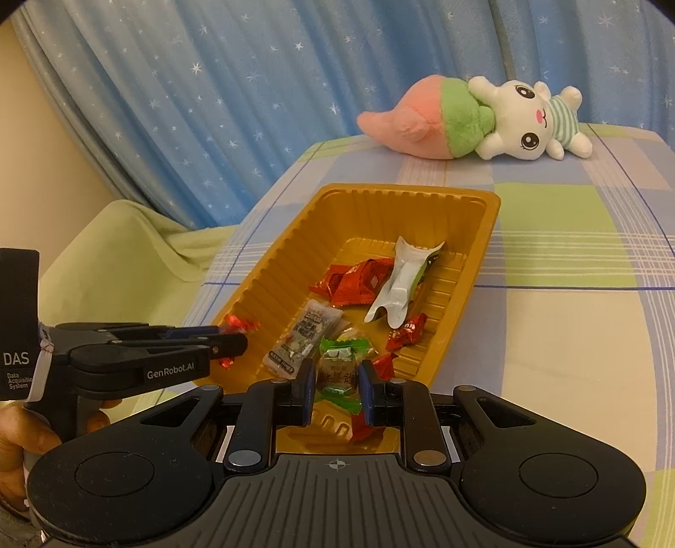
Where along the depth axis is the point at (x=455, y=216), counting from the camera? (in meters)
0.290 m
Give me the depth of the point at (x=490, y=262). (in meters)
0.294 m
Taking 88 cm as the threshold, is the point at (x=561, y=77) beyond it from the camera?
no
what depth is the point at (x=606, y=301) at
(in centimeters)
21.1 cm
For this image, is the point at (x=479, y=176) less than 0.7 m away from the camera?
yes
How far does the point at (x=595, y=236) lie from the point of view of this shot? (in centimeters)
25.4 cm
